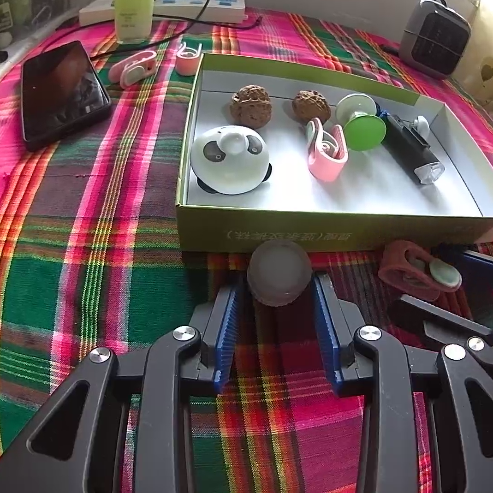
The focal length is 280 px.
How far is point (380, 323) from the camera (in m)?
0.130
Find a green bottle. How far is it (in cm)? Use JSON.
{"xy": [127, 7], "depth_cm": 21.7}
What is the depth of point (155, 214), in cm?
13.8
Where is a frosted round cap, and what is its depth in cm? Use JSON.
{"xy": [279, 273], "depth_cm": 11.6}
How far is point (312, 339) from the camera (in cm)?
11.9
